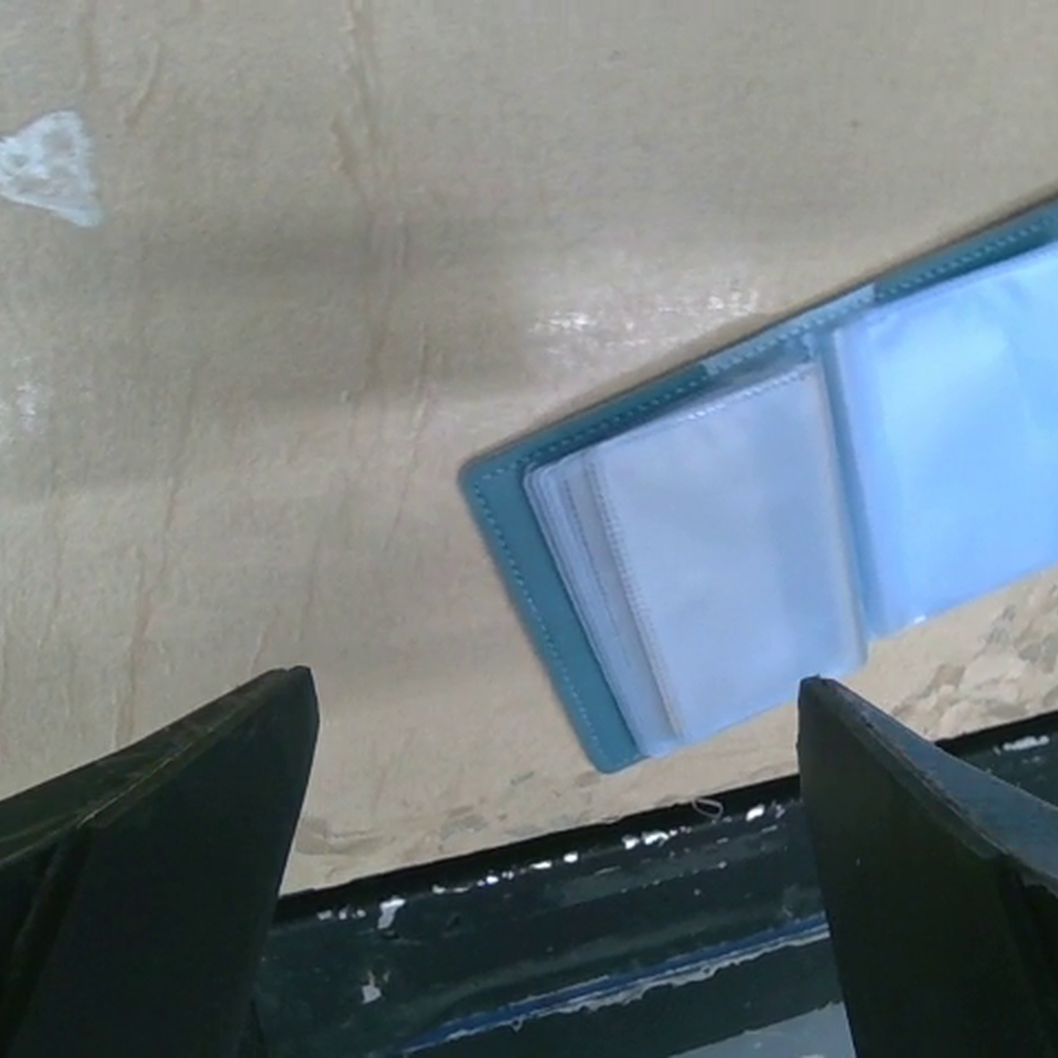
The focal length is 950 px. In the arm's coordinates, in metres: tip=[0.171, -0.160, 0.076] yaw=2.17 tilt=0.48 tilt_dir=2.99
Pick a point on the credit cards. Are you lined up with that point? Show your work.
Credit cards: at (728, 563)
Spot straight below the gripper: (458, 507)
Offset right in the image ≈ 0.061 m
Offset up in the image ≈ -0.020 m
Image right, in the arm's axes = (cos(yaw), sin(yaw)) = (cos(2.17), sin(2.17)) = (-0.564, 0.826)
Image up, in the arm's axes = (-sin(yaw), cos(yaw)) = (-0.826, -0.564)
Move = offset right × image right + offset up × image up = 0.061 × (-0.564, 0.826) + (-0.020) × (-0.826, -0.564) = (-0.018, 0.062) m
Target = tip + move = (0.171, -0.160) + (-0.018, 0.062) = (0.153, -0.098) m
Length of the move = √((-0.018)² + 0.062²) = 0.065 m
Lined up (within 0.02 m)? 0.065 ≥ 0.02, so no
